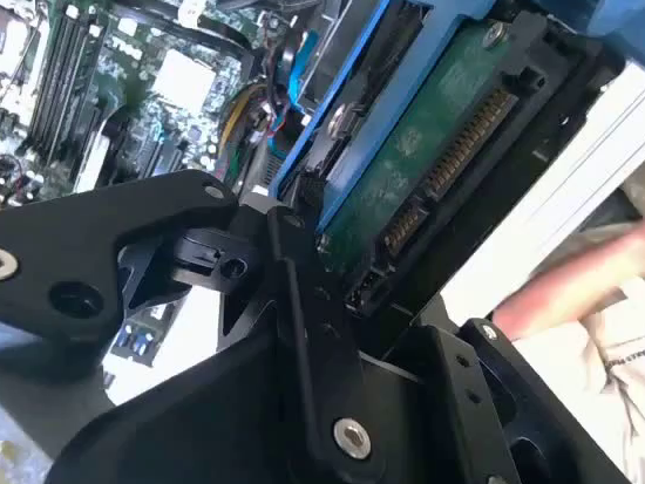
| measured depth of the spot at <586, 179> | 497 mm |
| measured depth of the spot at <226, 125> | 368 mm |
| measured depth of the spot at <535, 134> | 92 mm |
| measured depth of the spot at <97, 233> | 79 mm |
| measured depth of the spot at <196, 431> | 62 mm |
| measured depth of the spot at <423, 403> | 91 mm |
